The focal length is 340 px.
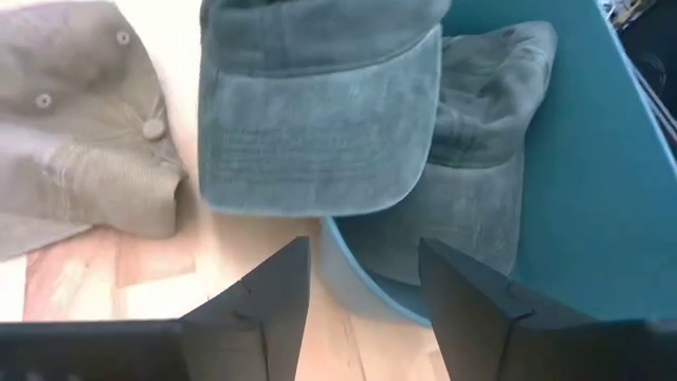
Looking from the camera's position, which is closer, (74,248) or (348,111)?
(348,111)

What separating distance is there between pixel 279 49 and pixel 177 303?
0.160 m

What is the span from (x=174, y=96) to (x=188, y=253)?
0.128 metres

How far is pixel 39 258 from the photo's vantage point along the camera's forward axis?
0.201 m

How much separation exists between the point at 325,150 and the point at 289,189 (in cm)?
2.5

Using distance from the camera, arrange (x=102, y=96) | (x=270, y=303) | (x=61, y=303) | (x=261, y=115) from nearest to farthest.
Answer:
(x=270, y=303) → (x=261, y=115) → (x=61, y=303) → (x=102, y=96)

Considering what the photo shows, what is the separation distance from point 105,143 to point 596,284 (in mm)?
315

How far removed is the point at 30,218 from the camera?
19.3 cm

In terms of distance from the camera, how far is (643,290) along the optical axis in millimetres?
169

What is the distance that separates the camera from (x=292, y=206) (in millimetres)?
159

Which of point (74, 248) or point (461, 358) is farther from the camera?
point (74, 248)

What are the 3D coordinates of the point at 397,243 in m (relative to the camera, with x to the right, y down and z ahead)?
(0.037, 0.032, 0.211)

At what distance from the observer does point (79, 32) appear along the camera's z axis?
216 millimetres

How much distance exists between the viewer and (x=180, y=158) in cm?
24.6

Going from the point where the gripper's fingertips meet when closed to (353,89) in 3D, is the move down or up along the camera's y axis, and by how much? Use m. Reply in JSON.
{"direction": "up", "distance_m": 0.066}

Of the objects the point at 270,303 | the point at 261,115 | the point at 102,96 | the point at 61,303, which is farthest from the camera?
the point at 102,96

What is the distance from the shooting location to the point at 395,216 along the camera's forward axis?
210mm

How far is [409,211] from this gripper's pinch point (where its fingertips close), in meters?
0.103

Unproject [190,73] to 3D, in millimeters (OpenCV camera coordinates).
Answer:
(-121, -98, 281)

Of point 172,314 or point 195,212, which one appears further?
point 195,212

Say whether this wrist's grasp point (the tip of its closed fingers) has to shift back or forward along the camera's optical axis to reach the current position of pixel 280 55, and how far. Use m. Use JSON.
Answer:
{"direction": "forward", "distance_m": 0.043}

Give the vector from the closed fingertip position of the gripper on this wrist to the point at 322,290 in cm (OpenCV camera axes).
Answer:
(-2.1, 4.7, 12.1)

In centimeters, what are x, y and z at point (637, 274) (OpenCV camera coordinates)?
(15.2, 4.2, 17.2)

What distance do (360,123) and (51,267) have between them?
0.655ft

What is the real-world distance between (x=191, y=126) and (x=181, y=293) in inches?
4.90

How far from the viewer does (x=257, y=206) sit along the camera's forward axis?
0.525ft

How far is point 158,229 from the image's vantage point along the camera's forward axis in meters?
0.210
